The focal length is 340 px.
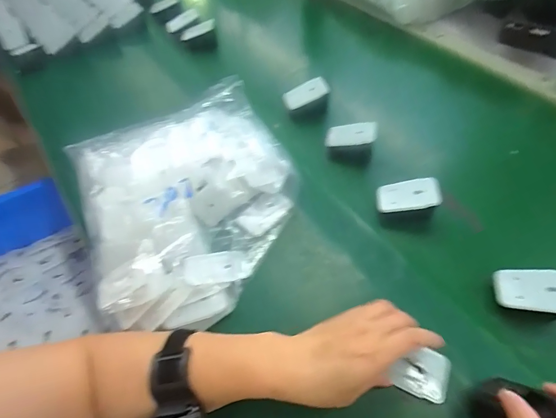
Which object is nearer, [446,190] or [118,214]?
[118,214]

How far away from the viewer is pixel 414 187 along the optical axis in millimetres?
416

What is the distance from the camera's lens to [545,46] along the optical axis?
0.547m

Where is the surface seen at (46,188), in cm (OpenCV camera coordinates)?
(-43.1, -3.7, 63.6)

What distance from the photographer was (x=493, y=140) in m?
0.655

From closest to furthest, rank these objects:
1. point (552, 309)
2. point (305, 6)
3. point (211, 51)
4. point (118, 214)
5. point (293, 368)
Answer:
1. point (293, 368)
2. point (552, 309)
3. point (118, 214)
4. point (211, 51)
5. point (305, 6)

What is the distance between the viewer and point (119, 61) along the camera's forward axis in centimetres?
70.4

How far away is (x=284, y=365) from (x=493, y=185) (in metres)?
0.603

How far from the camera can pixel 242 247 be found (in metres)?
0.413

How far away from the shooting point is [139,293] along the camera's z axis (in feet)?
1.202

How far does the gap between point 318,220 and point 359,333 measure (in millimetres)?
166

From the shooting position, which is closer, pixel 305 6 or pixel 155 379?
pixel 155 379

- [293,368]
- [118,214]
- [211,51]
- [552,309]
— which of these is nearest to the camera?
[293,368]

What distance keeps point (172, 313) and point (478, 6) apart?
72.7 centimetres

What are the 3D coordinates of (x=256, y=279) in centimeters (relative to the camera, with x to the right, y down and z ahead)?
(-2.5, 8.0, 39.0)

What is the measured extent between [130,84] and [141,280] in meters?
0.537

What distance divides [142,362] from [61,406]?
68 mm

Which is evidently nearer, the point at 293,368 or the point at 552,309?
the point at 293,368

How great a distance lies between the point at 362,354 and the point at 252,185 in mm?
242

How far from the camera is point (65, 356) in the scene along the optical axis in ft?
0.961

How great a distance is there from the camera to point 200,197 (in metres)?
0.431

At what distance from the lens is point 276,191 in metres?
0.442

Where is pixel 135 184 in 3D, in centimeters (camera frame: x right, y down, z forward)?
(-17.1, -2.9, 41.1)
